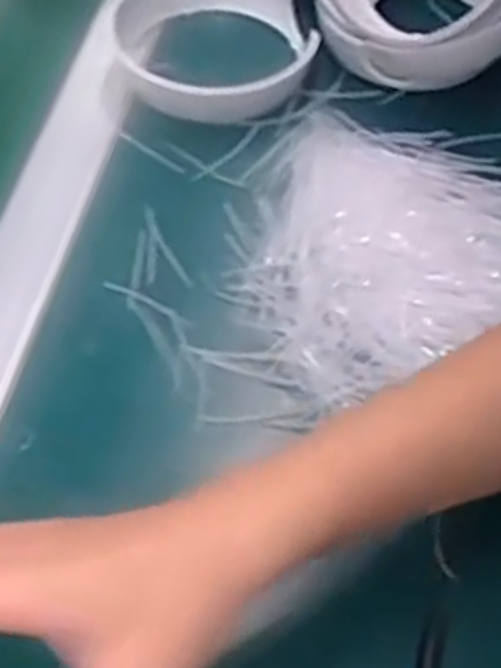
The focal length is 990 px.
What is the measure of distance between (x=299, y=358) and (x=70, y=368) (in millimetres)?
107

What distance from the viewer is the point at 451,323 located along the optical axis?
47.7cm

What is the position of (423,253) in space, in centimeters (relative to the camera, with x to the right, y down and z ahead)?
(8.6, -3.9, 49.4)

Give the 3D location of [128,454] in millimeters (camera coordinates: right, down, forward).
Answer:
(-55, 55, 446)

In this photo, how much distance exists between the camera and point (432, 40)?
55.0 centimetres

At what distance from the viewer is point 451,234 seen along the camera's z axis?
0.506 metres

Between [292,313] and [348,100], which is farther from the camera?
[348,100]

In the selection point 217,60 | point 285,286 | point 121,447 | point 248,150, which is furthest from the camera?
point 217,60

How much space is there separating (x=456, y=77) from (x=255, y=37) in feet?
0.419

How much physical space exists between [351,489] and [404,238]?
208 millimetres

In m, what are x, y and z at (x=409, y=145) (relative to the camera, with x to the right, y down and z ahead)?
(0.089, -0.104, 0.559)

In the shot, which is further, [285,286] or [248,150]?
[248,150]

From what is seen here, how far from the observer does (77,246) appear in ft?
1.664

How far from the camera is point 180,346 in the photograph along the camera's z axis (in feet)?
1.561

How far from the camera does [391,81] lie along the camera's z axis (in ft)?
1.927

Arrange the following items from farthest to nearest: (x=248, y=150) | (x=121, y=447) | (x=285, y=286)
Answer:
(x=248, y=150) → (x=285, y=286) → (x=121, y=447)

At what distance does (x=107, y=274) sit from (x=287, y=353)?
102mm

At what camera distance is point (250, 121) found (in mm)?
573

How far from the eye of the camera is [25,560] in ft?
0.951

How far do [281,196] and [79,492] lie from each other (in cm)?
19.6

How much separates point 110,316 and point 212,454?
0.089 m

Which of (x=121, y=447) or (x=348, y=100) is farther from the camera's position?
(x=348, y=100)

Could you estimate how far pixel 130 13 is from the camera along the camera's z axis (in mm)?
616
